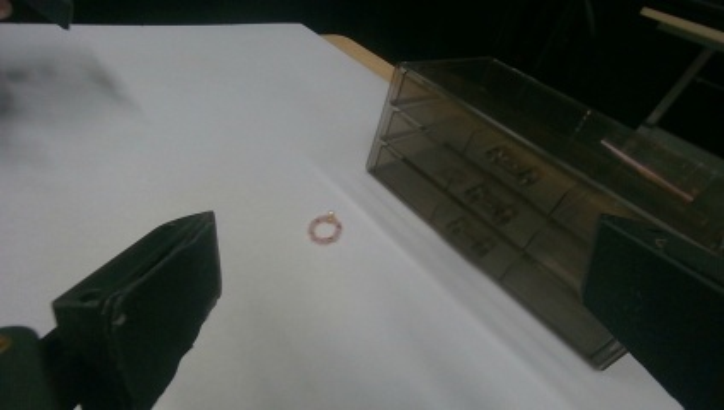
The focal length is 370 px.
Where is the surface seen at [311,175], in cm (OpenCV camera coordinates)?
(-4.4, -2.6, 33.0)

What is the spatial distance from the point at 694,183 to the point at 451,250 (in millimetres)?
188

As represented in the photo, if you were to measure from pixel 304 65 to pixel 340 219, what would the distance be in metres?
0.297

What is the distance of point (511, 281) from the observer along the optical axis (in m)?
0.268

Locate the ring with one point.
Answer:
(326, 228)

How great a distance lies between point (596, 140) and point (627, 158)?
27 mm

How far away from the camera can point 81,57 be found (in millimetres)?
395

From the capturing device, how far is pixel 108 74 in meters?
0.382

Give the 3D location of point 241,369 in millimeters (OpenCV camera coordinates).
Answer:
(-63, 87, 195)

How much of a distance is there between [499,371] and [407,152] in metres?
0.173

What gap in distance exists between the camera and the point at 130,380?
2.19 inches

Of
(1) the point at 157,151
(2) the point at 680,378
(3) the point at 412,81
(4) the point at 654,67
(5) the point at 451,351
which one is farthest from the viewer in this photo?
(4) the point at 654,67

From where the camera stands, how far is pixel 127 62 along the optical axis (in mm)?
409

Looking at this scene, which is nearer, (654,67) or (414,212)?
(414,212)

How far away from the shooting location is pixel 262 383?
19.2cm

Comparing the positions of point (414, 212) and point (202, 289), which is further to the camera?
point (414, 212)

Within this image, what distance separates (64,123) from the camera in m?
0.310

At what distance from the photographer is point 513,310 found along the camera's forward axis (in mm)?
263
